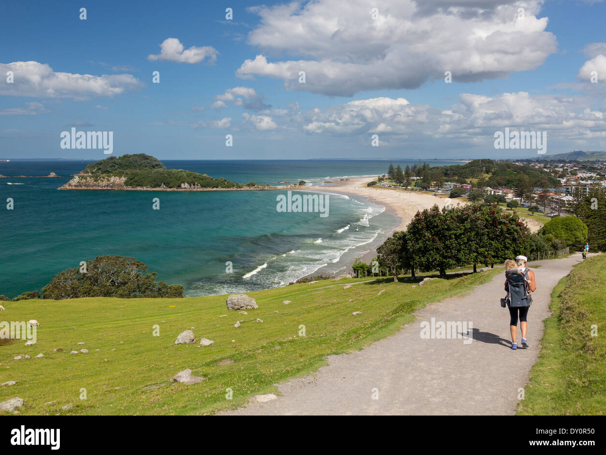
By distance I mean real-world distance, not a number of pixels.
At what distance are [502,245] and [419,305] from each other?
23.4 m

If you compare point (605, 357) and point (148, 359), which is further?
point (148, 359)

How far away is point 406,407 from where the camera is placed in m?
10.4

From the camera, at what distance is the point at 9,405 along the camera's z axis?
13858 millimetres

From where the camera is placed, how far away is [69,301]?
143ft

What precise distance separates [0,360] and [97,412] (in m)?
14.9

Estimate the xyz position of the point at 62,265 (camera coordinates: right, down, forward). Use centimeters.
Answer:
(-4939, 786, 7341)

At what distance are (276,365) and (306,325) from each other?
31.6ft

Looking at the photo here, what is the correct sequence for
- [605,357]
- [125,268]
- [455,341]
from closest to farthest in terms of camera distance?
[605,357], [455,341], [125,268]

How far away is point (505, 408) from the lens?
33.5 ft

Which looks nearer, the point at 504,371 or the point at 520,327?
the point at 504,371

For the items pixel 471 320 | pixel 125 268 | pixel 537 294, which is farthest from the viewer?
pixel 125 268

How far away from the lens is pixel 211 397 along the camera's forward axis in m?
12.4

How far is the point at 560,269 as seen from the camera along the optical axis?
40463 millimetres

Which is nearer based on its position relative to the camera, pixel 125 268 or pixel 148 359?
pixel 148 359

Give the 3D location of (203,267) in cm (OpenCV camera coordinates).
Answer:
(-2051, 818, 7362)

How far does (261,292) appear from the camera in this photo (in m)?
47.6

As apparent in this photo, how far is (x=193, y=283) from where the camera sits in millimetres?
64058

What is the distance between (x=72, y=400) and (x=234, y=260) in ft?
206

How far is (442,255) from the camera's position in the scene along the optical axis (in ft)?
122

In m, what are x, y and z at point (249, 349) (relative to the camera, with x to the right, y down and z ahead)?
(-2.94, 6.70, 19.66)

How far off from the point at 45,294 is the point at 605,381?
6038cm

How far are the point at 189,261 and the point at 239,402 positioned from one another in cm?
7015
